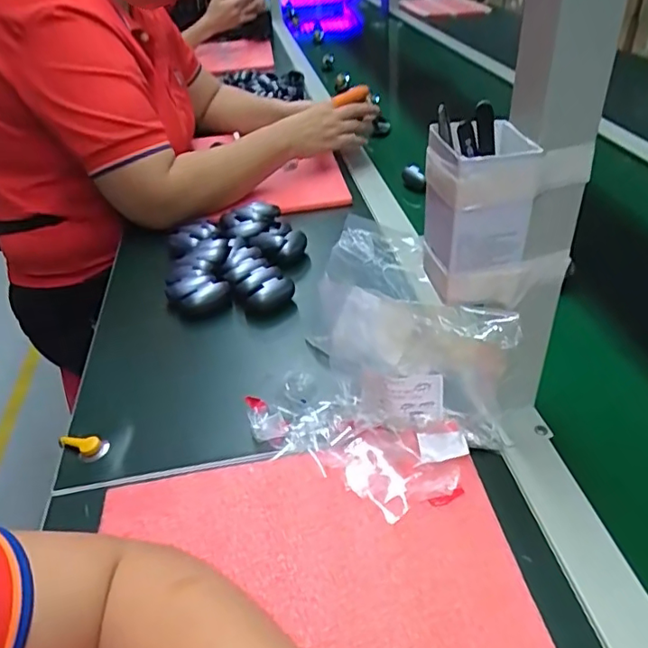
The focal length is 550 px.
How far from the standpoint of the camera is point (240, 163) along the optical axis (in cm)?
77.3

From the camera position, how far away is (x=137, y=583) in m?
0.27

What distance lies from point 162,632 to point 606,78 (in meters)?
0.36

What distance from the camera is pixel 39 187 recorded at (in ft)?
2.59

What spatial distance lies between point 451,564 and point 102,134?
0.59 m

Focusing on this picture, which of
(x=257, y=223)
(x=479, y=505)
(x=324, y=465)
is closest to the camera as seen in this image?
(x=479, y=505)

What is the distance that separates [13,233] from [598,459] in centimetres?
93.4

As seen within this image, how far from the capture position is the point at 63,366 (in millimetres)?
912

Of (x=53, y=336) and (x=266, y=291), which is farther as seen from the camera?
(x=53, y=336)

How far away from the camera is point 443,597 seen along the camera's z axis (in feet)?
1.11

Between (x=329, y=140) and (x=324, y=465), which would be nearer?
(x=324, y=465)

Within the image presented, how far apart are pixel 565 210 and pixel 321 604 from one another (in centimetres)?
29.1

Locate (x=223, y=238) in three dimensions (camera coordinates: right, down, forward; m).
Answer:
(-0.123, -0.104, 0.676)

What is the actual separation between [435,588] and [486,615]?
0.105 ft

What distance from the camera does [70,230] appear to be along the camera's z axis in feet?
2.56

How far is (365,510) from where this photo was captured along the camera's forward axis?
1.270 feet

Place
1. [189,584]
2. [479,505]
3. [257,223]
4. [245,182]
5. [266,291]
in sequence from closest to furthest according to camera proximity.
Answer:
1. [189,584]
2. [479,505]
3. [266,291]
4. [257,223]
5. [245,182]

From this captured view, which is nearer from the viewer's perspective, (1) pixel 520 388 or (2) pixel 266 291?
(1) pixel 520 388

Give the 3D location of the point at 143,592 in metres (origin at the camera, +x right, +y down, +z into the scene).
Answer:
(-0.086, 0.127, 0.261)

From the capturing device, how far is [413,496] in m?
0.39

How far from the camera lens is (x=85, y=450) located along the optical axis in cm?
45.5

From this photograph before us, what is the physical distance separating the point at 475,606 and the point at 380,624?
0.190 feet

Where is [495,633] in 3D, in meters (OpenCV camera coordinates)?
(0.099, 0.178, 0.319)
